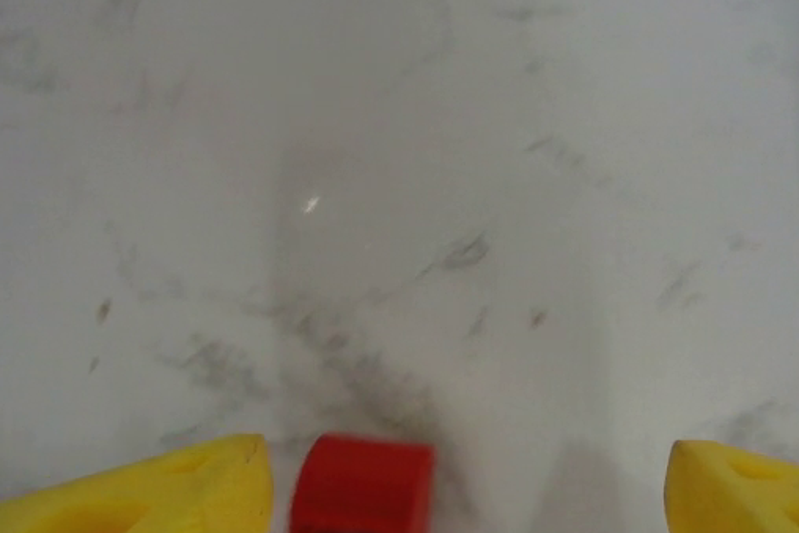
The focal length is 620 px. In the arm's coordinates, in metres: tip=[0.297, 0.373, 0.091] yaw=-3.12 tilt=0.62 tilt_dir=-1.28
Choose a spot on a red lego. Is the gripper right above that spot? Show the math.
Red lego: pixel (362, 492)
Going straight down, the gripper lands at: (523, 410)
Gap right in the picture ≈ -0.037 m
Gap up in the picture ≈ -0.019 m
Picture right, in the arm's axes = (cos(yaw), sin(yaw)) = (cos(-3.12), sin(-3.12)) = (-1.000, -0.022)
Picture up, in the arm's axes = (-sin(yaw), cos(yaw)) = (0.022, -1.000)
Move = gap right × picture right + gap up × picture up = -0.037 × (-1.000, -0.022) + (-0.019) × (0.022, -1.000) = (0.037, 0.020) m
Target = tip + move = (0.297, 0.373) + (0.037, 0.020) = (0.334, 0.393) m
Length of the move = √(0.037² + 0.020²) = 0.042 m
Lined up (within 0.02 m)? 0.042 ≥ 0.02, so no
